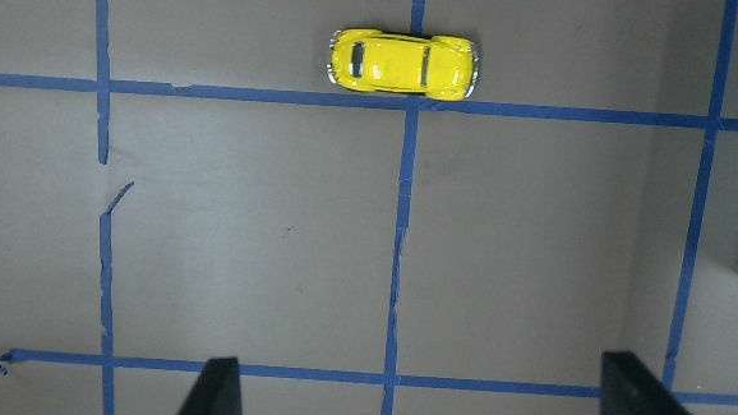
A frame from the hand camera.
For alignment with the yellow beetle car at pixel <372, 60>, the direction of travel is left.
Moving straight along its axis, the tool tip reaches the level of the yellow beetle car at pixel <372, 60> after 29.8 cm.
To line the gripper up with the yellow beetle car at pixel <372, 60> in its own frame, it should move 1.3 cm left and 9.5 cm up.
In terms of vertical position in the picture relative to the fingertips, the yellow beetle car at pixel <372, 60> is further up.
